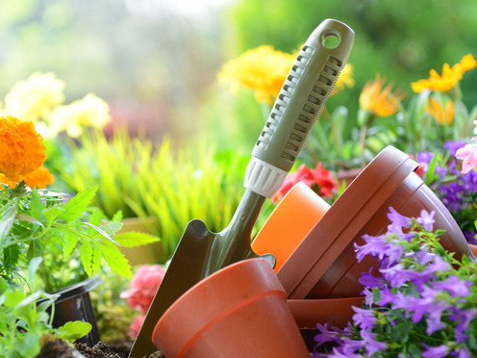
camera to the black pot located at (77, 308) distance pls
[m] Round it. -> approximately 0.61 m
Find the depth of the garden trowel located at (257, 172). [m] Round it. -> approximately 0.55 m
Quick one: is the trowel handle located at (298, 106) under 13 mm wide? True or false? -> false
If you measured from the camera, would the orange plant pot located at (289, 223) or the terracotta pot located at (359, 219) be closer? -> the terracotta pot
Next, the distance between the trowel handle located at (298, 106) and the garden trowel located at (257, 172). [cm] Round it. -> approximately 6 cm
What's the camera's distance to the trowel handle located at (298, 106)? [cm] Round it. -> approximately 53 cm
